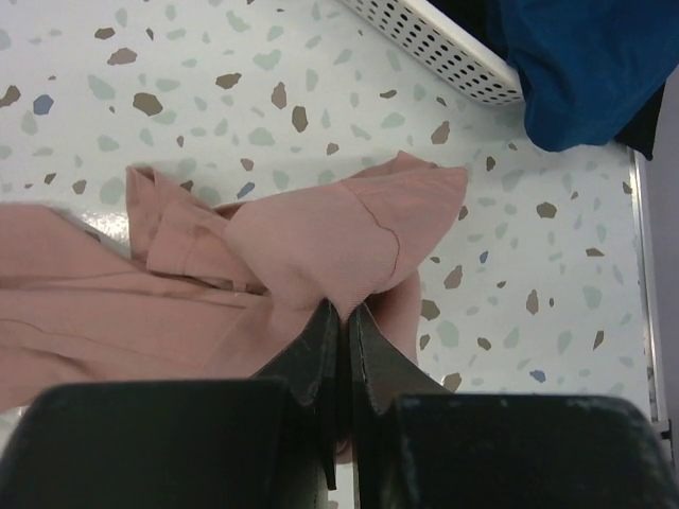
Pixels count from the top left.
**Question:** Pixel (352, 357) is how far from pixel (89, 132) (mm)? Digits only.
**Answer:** 303

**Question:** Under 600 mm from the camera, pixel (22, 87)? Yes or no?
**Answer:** Yes.

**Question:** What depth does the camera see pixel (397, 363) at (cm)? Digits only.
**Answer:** 8.9

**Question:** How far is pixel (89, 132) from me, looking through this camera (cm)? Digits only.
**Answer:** 30.0

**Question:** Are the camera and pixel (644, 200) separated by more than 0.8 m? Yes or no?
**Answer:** No.

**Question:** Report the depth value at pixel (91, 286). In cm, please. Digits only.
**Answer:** 27.5

